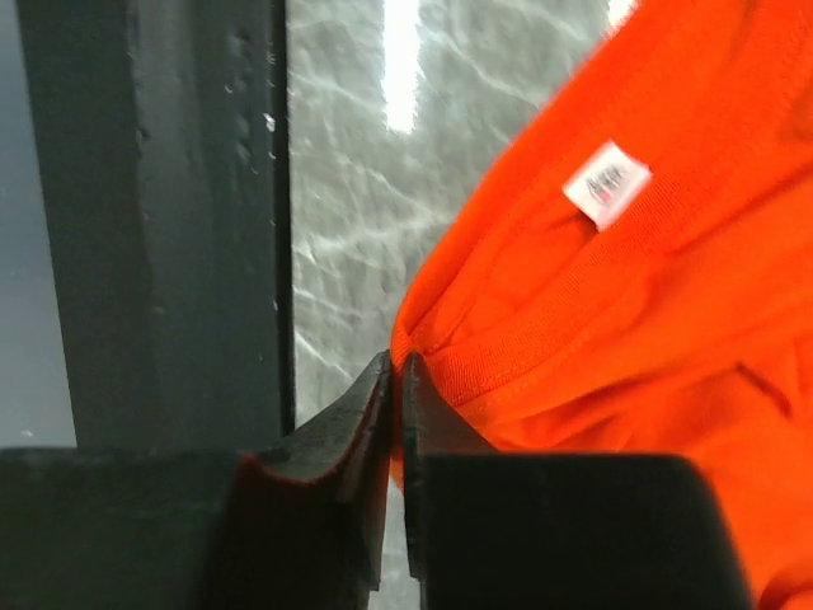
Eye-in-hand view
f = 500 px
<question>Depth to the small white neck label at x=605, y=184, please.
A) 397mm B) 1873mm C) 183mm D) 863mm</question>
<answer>C)</answer>
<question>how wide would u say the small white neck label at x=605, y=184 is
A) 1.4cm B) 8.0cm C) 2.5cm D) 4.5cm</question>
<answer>C)</answer>
